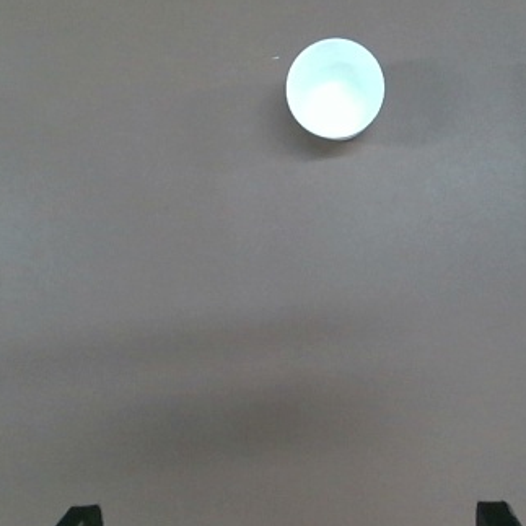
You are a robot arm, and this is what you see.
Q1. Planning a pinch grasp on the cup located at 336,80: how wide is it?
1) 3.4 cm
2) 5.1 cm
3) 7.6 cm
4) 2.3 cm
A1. 3

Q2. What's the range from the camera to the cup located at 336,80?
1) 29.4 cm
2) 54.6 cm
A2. 2

